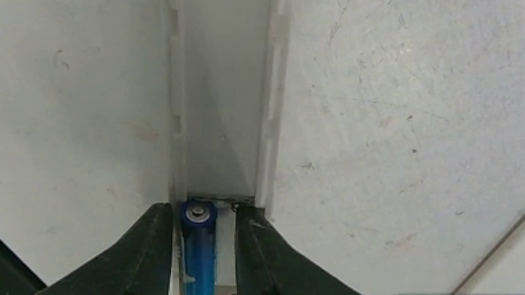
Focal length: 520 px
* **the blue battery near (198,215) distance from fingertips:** 0.3 centimeters
